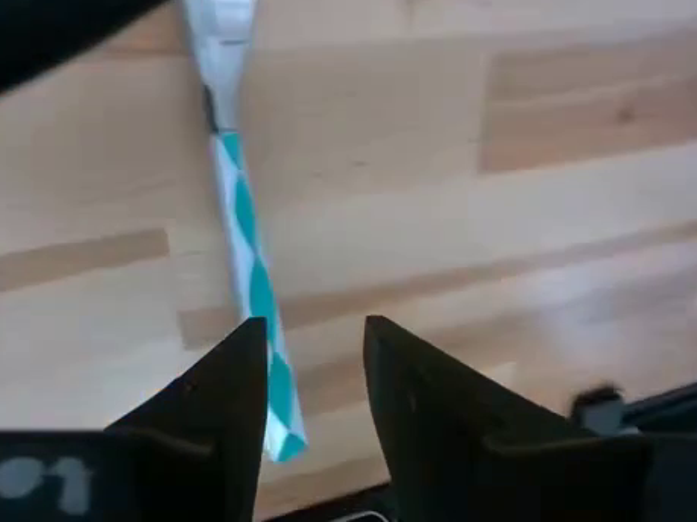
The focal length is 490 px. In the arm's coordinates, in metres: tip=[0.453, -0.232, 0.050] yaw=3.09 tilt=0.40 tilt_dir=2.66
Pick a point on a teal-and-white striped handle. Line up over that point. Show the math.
Teal-and-white striped handle: at (248, 272)
Going straight down, the gripper lands at: (260, 253)
Error right in the image ~ -0.004 m
Error up in the image ~ -0.006 m
Image right, in the arm's axes = (cos(yaw), sin(yaw)) = (cos(3.09), sin(3.09)) = (-0.999, 0.052)
Image up, in the arm's axes = (-sin(yaw), cos(yaw)) = (-0.052, -0.999)
Move = error right * image right + error up * image up = -0.004 * (-0.999, 0.052) + (-0.006) * (-0.052, -0.999) = (0.004, 0.006) m
New position = tip + move = (0.453, -0.232) + (0.004, 0.006) = (0.457, -0.226) m
Length of the move = sqrt(0.004**2 + 0.006**2) = 0.007 m
Lined up before the move (within 0.02 m)? 0.007 < 0.02, so yes
